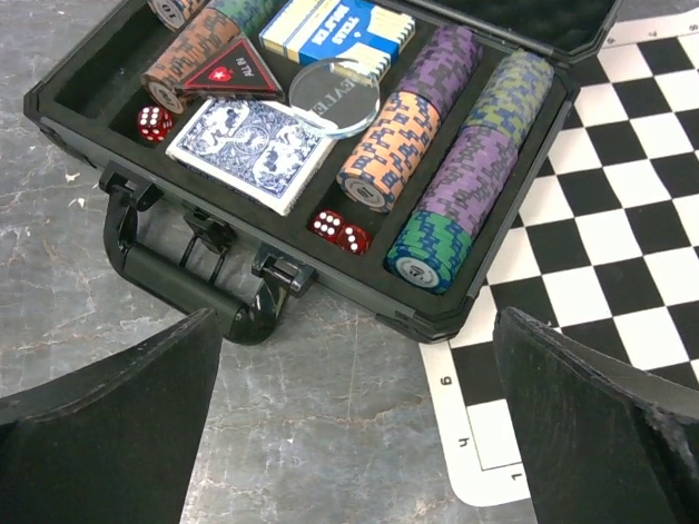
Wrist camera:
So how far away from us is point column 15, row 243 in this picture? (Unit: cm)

35.2

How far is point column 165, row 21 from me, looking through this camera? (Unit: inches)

14.8

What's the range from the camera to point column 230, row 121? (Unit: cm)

31.0

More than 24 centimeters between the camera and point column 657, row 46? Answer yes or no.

yes

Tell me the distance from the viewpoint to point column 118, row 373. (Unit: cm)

9.3

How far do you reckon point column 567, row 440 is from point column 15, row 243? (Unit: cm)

38.7

